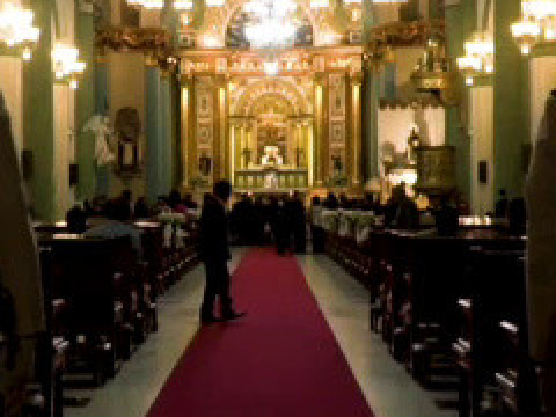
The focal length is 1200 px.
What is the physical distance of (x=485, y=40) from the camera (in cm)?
2264

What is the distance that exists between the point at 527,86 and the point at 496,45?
109cm

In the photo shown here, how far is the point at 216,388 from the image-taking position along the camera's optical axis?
29.8ft

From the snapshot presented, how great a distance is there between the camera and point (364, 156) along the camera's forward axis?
3759cm

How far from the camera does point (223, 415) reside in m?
7.96

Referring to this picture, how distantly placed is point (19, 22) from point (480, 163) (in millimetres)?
10350

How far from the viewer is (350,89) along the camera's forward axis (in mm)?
37960

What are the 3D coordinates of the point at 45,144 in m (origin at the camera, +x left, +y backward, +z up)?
(4.03, -20.48, 1.10)

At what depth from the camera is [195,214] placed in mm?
26510

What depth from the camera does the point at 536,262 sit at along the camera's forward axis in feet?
11.8

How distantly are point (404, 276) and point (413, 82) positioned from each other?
1564cm

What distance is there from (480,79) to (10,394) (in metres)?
20.9

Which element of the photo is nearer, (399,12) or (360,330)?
(360,330)

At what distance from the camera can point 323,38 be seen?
126ft

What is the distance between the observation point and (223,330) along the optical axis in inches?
504

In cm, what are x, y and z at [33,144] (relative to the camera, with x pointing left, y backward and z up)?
(420, -2033, 109)

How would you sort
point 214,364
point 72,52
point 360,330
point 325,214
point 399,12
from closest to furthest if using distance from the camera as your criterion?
point 214,364, point 360,330, point 72,52, point 325,214, point 399,12

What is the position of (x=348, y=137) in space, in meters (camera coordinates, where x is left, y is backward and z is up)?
(-2.19, -37.96, 2.23)

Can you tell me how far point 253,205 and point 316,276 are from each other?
1215cm

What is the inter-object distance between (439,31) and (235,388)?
23.7 m

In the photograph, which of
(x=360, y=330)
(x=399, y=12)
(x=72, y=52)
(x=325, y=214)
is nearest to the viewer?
(x=360, y=330)

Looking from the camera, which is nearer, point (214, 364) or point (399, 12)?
point (214, 364)
